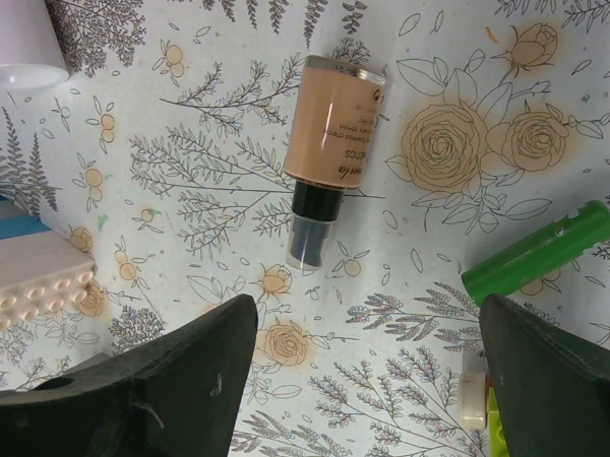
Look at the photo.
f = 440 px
**Question:** Left or right of the gripper: the green cylinder?
**Answer:** right

**Question:** Left or right of the gripper: the white tube seen at (2, 27)?
**Answer:** left

**Question:** Left or right of the gripper: the peach bottle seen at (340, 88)?
**Answer:** left

**Question:** How far should I advance the hand so its fingertips are level with the peach bottle (centimeters)? Leave out the unit.
**Answer:** 8.4

**Question:** How far forward of the tool tip is the green cylinder, along the tool axis (centimeters)? Leave out the unit.
**Answer:** 4.0

**Question:** How much further along its pointing direction must the tool tip go to reach the level of the white tube seen at (2, 27) (centimeters)? Leave out the unit.
**Answer:** 14.4

